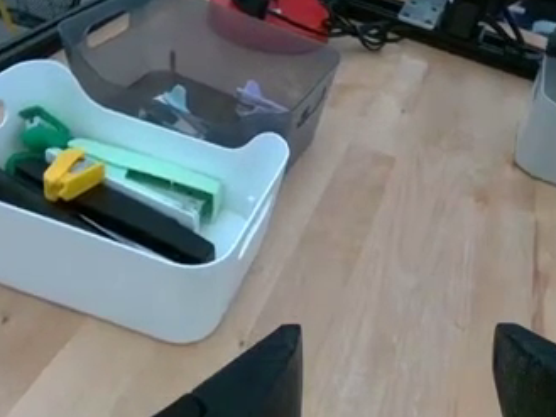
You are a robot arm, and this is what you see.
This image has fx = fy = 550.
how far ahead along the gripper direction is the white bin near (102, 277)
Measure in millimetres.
178
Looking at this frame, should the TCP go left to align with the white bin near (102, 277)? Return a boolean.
True
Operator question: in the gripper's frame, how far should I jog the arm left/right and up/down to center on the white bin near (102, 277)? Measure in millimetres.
left: 144, down: 63
